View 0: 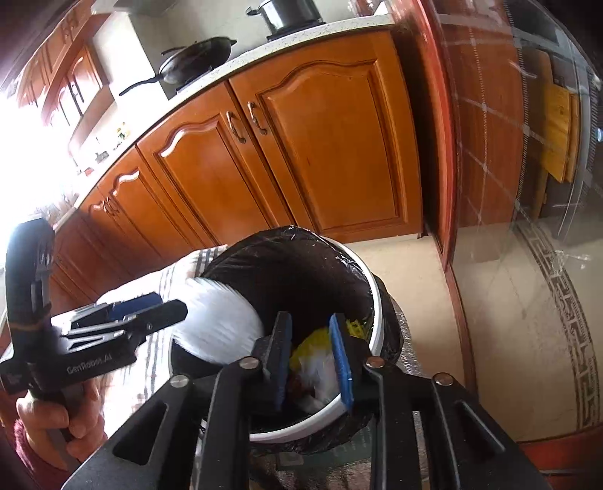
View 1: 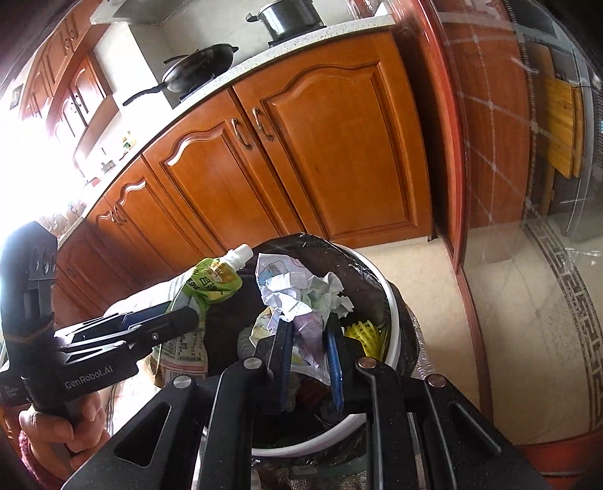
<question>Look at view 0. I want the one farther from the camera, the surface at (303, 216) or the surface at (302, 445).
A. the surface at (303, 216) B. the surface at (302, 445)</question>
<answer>A</answer>
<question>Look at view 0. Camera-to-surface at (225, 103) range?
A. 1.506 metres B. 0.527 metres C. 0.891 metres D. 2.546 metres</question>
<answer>B</answer>
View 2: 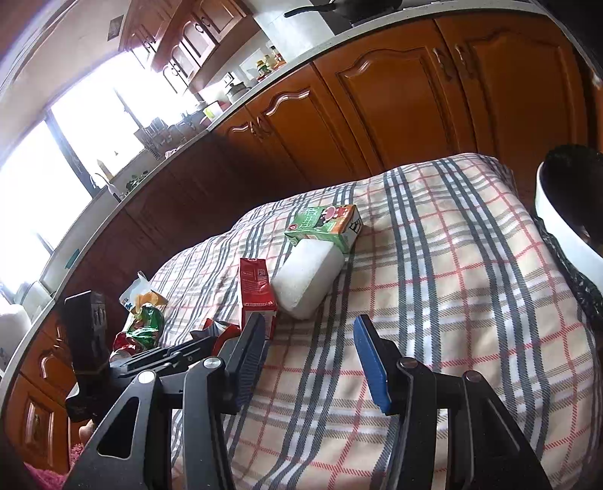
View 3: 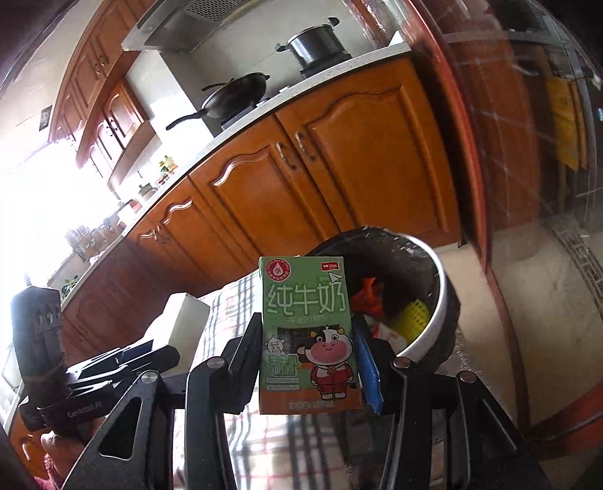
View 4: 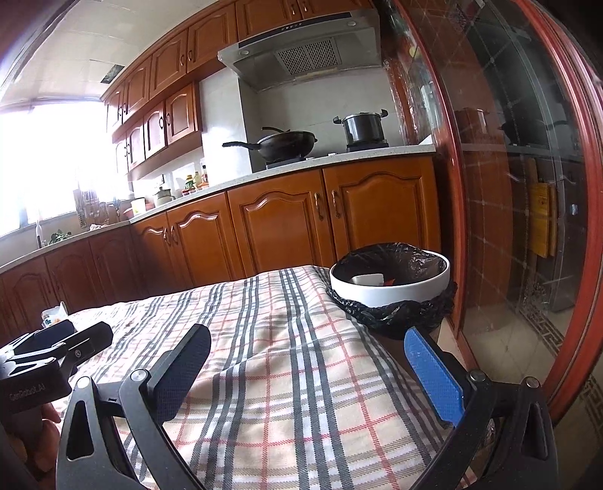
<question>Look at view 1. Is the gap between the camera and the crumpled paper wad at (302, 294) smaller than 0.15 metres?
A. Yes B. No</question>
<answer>A</answer>
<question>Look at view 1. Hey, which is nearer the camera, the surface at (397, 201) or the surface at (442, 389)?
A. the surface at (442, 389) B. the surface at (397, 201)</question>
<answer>A</answer>
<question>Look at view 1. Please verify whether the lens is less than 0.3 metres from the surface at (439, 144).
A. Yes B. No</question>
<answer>B</answer>
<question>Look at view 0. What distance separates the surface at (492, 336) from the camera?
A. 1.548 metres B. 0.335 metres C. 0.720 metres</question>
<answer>B</answer>
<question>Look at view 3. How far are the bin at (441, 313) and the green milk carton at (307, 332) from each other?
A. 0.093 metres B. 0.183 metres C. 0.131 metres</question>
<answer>C</answer>
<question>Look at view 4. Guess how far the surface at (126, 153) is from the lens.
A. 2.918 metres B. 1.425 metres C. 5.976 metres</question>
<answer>B</answer>
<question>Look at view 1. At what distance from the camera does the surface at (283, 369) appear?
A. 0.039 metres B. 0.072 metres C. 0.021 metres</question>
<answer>B</answer>
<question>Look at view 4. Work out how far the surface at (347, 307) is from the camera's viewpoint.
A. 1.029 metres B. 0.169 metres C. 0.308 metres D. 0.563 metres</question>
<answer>C</answer>
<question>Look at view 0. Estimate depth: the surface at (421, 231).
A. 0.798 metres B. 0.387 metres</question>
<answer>A</answer>
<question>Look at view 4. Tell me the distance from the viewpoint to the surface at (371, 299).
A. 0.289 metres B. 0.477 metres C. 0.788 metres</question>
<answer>A</answer>
